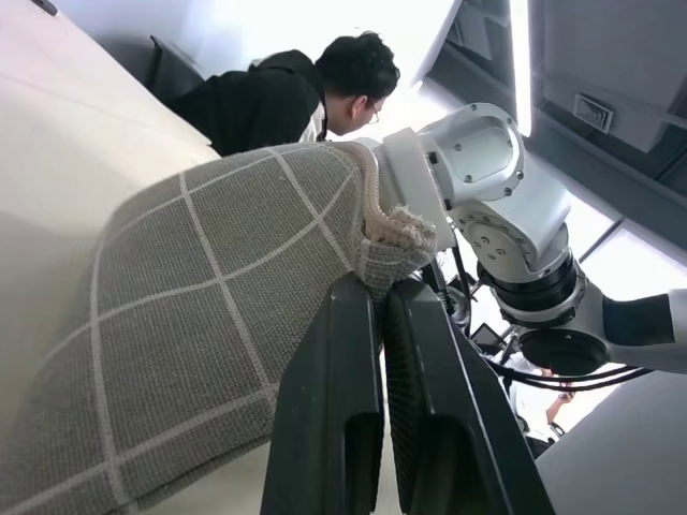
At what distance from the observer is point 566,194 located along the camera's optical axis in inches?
9.87

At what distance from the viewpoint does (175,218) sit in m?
0.15

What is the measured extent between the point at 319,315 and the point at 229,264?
0.06 m

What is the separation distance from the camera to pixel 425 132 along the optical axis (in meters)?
0.22

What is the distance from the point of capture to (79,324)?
125 millimetres

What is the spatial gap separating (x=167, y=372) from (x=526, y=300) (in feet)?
0.87

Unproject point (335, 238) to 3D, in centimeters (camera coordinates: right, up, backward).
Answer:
(-0.2, 0.6, -11.6)

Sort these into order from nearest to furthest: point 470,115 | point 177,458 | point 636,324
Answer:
point 177,458, point 470,115, point 636,324

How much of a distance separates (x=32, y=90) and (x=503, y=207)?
379 millimetres

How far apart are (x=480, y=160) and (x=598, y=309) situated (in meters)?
0.18

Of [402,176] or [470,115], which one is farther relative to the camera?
[470,115]

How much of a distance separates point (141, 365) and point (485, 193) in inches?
7.60

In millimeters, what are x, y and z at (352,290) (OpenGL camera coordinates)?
(2, -6, -79)

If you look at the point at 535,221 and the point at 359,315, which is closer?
the point at 359,315

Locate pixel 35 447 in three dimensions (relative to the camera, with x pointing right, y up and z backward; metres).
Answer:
(-0.073, -0.045, -0.099)

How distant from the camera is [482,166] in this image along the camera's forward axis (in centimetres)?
22.4

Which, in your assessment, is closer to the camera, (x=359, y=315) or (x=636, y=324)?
(x=359, y=315)

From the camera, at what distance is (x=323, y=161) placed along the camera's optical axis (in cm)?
13.8

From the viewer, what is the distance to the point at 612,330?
318mm

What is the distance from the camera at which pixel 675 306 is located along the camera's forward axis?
12.04 inches

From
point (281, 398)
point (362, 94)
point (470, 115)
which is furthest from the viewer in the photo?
point (362, 94)

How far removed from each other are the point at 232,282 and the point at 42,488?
0.203ft

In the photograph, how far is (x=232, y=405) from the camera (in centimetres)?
9.3
